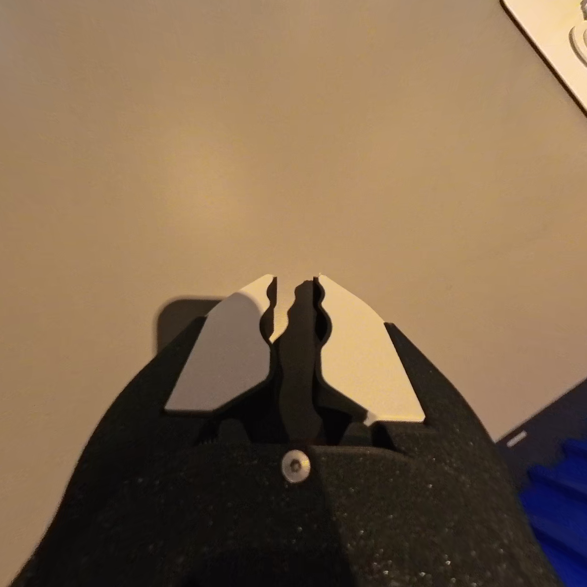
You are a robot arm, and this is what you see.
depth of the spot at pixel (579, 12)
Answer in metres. 0.288 m
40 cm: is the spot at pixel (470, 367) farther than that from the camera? No
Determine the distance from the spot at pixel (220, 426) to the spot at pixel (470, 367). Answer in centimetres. 16.8 cm
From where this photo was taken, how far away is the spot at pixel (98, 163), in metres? 0.154 m
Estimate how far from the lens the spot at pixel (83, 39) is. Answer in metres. 0.173 m
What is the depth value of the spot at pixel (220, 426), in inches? 2.3 in
